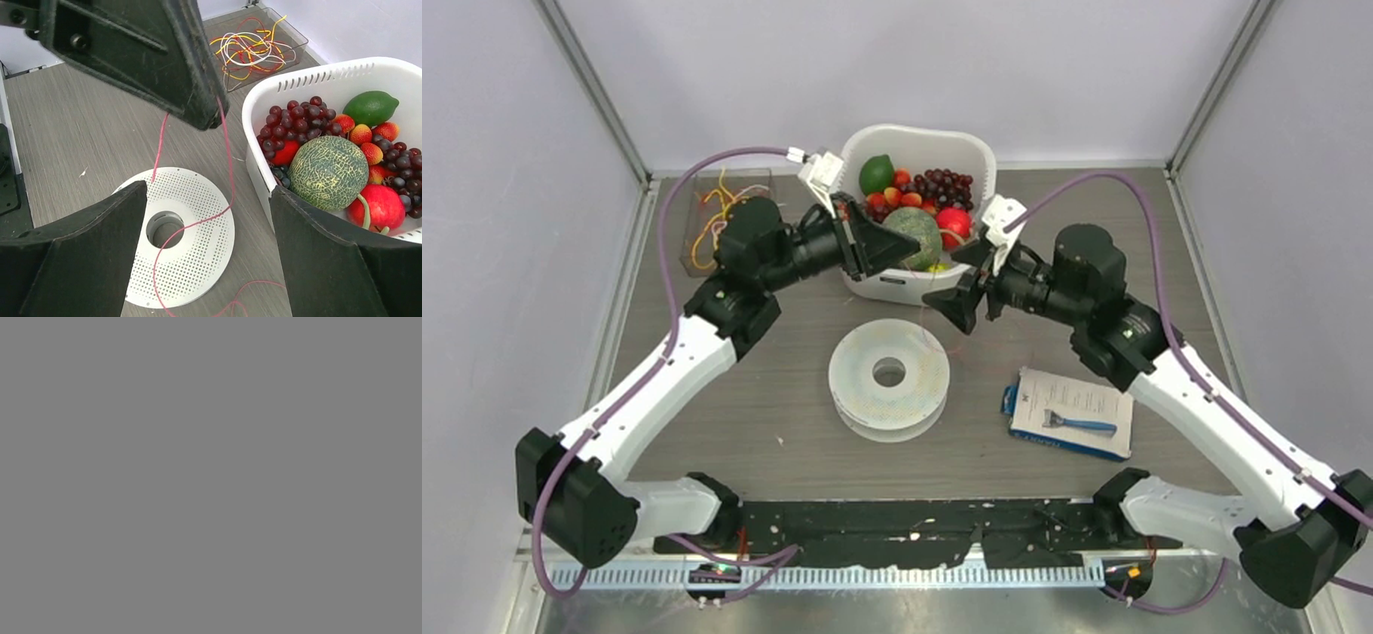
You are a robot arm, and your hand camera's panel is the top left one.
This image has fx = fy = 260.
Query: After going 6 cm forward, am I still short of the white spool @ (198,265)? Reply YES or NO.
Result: NO.
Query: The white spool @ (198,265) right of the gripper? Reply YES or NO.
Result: NO.
